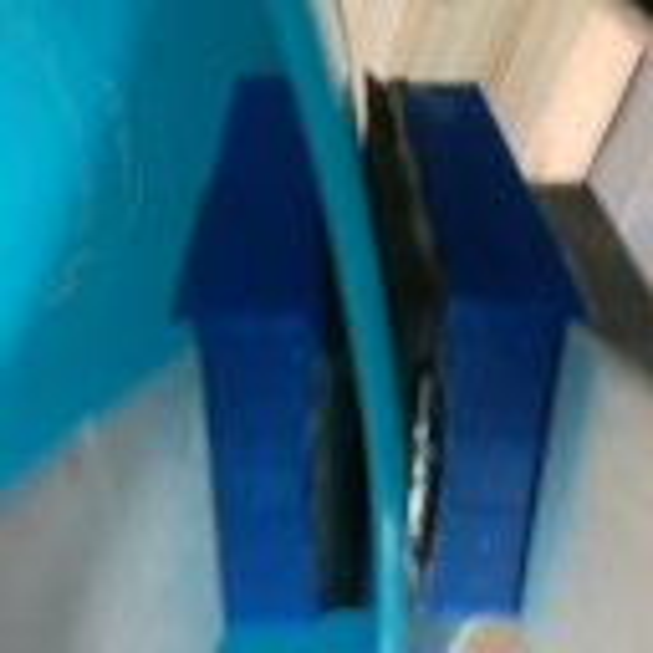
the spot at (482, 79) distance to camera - 67.4 centimetres.
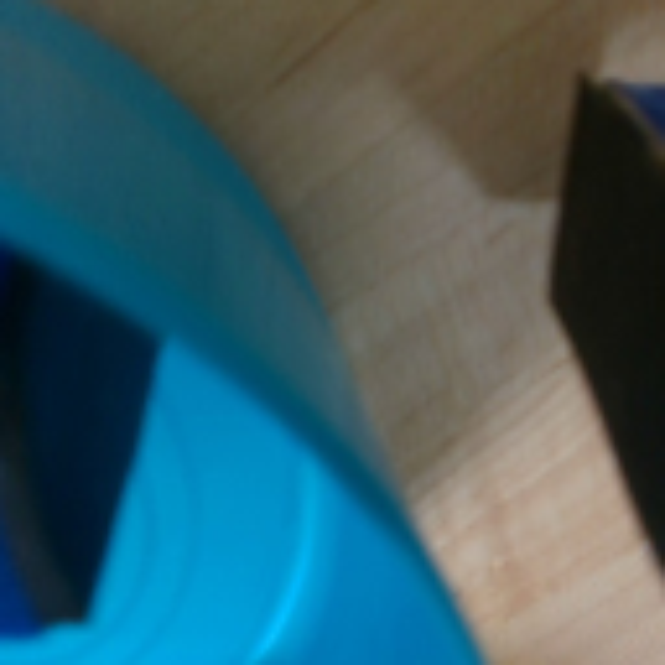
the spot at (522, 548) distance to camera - 11.8 centimetres.
